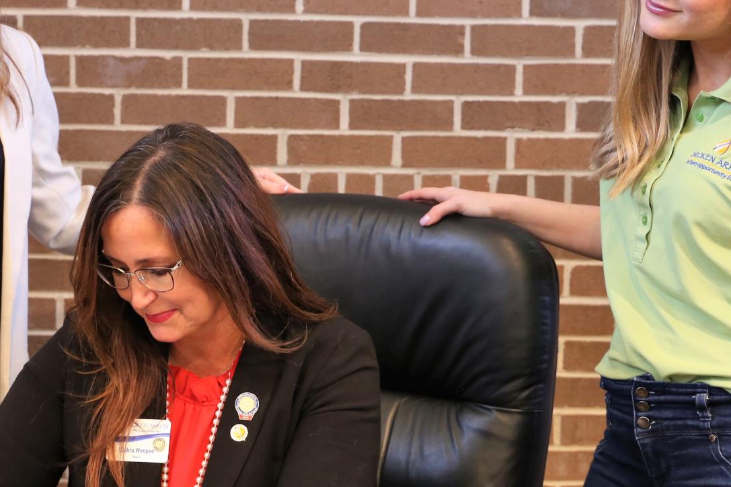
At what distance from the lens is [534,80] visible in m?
2.72

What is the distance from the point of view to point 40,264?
2.65m

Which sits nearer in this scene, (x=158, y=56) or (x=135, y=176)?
(x=135, y=176)

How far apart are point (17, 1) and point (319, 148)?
0.76 m

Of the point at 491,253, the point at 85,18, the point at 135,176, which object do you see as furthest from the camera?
the point at 85,18

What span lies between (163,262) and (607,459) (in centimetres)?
70

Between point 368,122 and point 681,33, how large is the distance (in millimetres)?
1185

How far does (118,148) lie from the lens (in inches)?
104

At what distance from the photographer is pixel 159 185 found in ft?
4.83

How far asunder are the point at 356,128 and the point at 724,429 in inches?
52.9

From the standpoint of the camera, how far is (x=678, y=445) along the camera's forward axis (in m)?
1.57

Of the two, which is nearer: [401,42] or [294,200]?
[294,200]

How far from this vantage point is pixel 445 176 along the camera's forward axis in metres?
2.72

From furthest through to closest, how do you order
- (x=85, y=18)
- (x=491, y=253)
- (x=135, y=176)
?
(x=85, y=18) → (x=491, y=253) → (x=135, y=176)

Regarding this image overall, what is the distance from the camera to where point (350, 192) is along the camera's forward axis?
8.30ft

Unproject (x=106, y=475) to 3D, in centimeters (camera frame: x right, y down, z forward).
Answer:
(-35, 31, 154)

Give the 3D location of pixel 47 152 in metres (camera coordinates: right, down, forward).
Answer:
(-0.57, -0.16, 2.05)

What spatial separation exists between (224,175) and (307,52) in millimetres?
1194

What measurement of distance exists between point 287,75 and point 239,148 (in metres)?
0.21

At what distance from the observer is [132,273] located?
1489mm

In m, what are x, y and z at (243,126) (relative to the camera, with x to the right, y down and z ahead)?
(-0.28, -0.27, 2.66)

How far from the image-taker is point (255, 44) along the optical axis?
2.64 m

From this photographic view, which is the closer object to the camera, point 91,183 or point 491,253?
point 491,253
